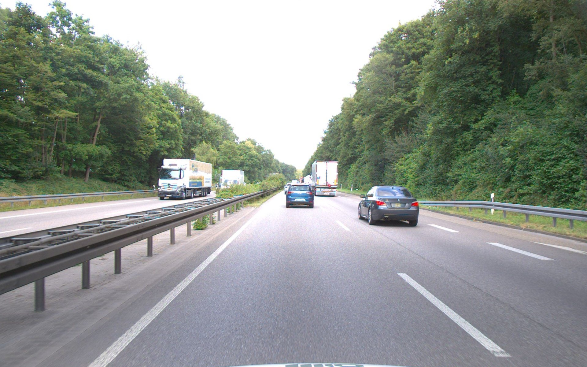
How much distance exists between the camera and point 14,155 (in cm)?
3653

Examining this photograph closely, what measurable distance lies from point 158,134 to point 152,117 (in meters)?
3.37

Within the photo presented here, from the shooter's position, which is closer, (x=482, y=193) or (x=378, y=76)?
(x=482, y=193)

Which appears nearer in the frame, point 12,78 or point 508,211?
point 508,211

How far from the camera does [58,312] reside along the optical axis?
5.86 metres

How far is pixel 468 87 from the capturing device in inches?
1327

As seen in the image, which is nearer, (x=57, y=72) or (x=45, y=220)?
(x=45, y=220)

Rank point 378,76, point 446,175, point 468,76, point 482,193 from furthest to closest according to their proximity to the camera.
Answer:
point 378,76, point 446,175, point 468,76, point 482,193

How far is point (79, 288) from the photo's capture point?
24.5 feet

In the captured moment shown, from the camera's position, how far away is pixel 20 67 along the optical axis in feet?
123

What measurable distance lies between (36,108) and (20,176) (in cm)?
524

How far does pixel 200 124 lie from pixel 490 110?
53.2 metres

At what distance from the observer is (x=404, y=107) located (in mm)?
56131

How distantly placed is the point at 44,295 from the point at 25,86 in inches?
1429

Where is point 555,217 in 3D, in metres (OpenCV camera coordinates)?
(8.81, 1.20, 16.89)

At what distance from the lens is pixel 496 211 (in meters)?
24.5

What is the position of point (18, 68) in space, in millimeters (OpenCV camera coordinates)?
(-23274, -8922, 41041)

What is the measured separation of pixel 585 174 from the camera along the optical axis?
19.8m

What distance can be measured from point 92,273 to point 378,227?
1068 cm

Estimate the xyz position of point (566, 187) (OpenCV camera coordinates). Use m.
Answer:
(11.40, 0.30, 20.95)

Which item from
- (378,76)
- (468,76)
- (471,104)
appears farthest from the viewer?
(378,76)

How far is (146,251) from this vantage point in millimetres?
11539

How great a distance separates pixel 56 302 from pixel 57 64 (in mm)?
36942
